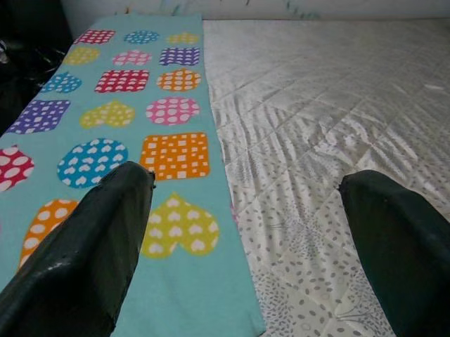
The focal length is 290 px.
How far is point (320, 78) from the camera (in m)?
0.864
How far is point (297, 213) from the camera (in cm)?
48.2
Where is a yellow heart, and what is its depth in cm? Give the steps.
Location: (117, 115)
Endpoints: (81, 115), (134, 113)
Span in pixels = √((134 − 81)² + (115 − 113)²) = 53 px
Real span ≈ 12.4 cm
Distance from the camera = focal length × real span ÷ span in pixels = 290 × 12.4 ÷ 53 = 67.8 cm
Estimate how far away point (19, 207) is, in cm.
47.3
